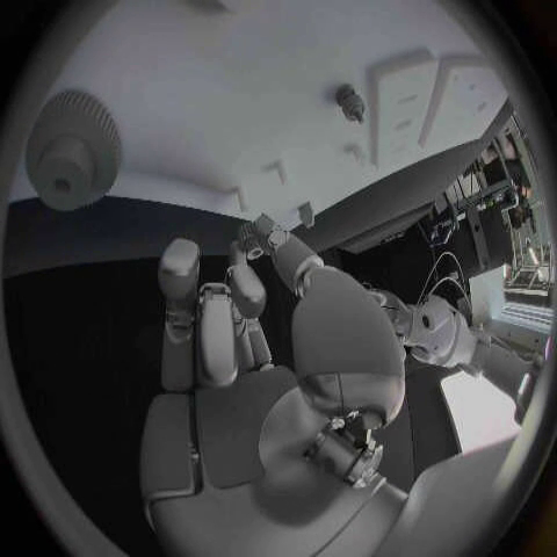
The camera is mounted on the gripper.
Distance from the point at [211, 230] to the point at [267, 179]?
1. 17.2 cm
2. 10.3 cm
2.
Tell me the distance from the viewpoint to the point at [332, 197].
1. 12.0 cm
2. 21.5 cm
2.
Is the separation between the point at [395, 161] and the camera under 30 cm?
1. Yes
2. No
1.
